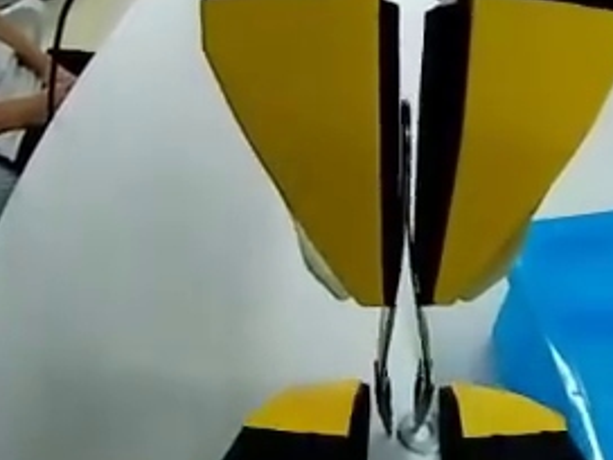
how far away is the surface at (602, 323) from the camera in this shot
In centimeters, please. 16
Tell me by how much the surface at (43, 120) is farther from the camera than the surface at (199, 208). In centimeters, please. 45
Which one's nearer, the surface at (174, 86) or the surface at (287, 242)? surface at (287, 242)
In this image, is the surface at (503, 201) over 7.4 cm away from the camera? Nope
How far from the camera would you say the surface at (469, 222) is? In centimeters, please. 6
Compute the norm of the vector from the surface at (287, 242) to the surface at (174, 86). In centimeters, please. 16
